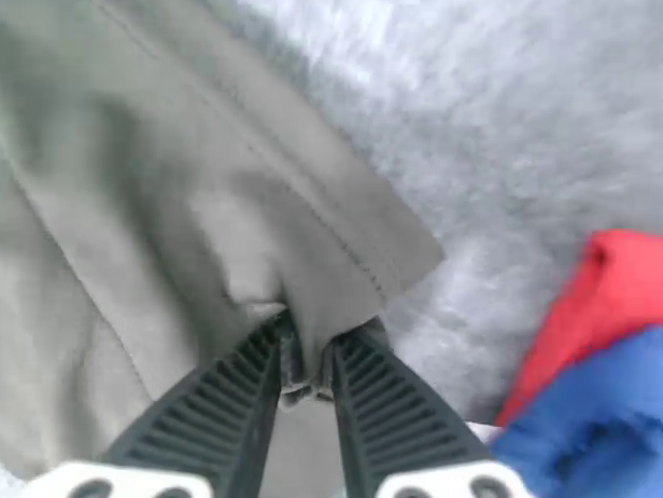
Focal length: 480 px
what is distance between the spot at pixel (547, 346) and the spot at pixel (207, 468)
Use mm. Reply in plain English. Measured in 3D, the distance from the spot at pixel (547, 346) to the spot at pixel (207, 468) is 112 millimeters.
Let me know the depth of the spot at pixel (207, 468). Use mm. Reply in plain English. Judging by eye, the spot at pixel (207, 468) is 80 millimeters from the camera.
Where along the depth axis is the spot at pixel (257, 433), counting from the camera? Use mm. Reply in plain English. Looking through the camera, the spot at pixel (257, 433) is about 97 millimeters away.
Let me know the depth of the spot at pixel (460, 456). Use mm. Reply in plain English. The spot at pixel (460, 456) sits 82 millimeters from the camera.
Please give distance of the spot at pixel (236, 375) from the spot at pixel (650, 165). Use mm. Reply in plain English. The distance from the spot at pixel (236, 375) to the spot at pixel (650, 165) is 129 millimeters.
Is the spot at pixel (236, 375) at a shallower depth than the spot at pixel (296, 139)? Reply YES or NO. YES
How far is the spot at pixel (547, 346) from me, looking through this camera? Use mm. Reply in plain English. From the viewpoint of this photo, the spot at pixel (547, 346) is 150 millimeters away.
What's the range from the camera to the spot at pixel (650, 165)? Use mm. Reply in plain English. The spot at pixel (650, 165) sits 139 millimeters from the camera.
